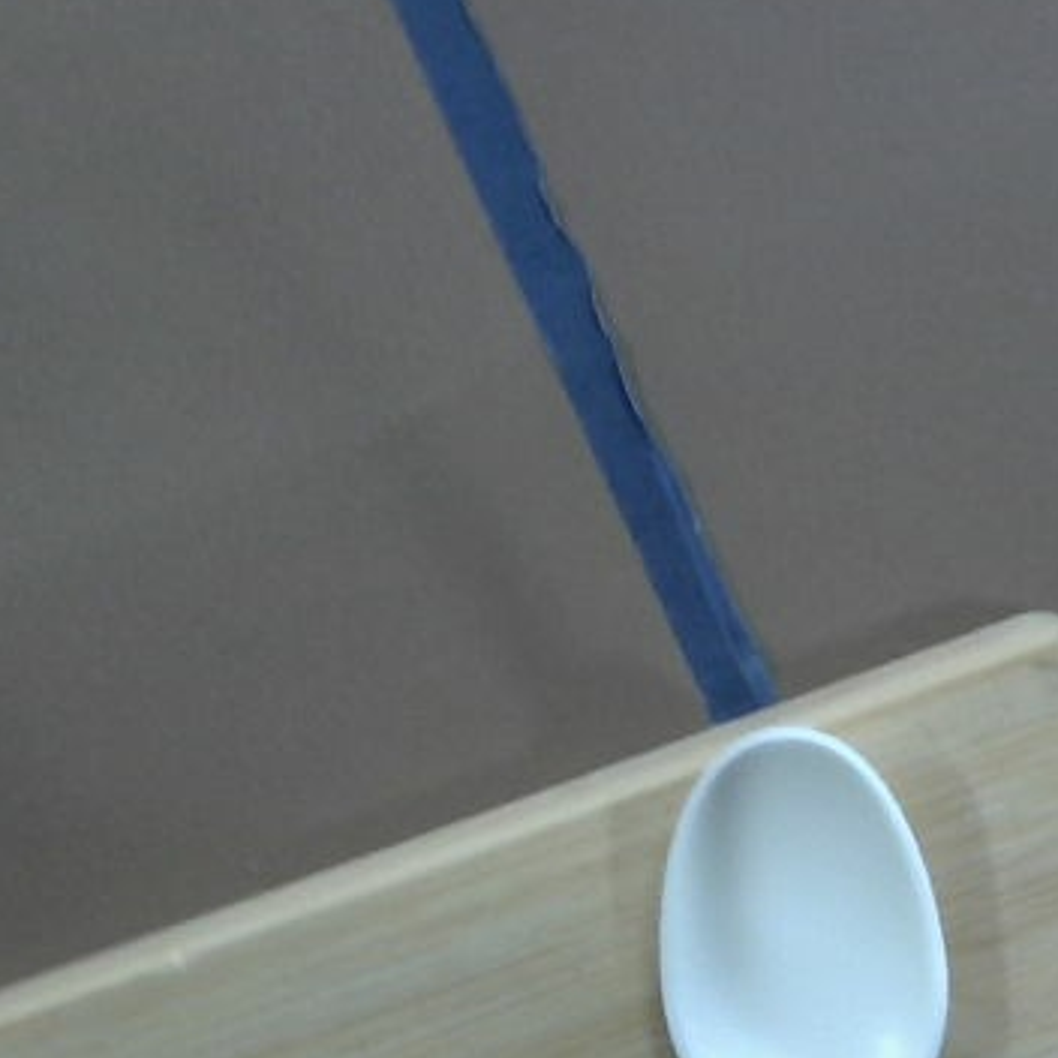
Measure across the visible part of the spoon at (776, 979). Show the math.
True size ≈ 3.3 cm
Opposite edges: (662, 979), (945, 979)
Size in pixels = 945 - 662 = 283 px
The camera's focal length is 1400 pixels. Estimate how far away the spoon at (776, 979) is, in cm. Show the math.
Depth = focal length × true size / size in pixels = 1400 × 3.3 / 283 = 16.3 cm
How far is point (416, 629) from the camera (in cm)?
18.7
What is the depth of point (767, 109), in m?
0.188
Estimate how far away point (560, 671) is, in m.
0.187
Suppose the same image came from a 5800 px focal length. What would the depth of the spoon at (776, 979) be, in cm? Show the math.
Depth = focal length × true size / size in pixels = 5800 × 3.3 / 283 = 67.6 cm
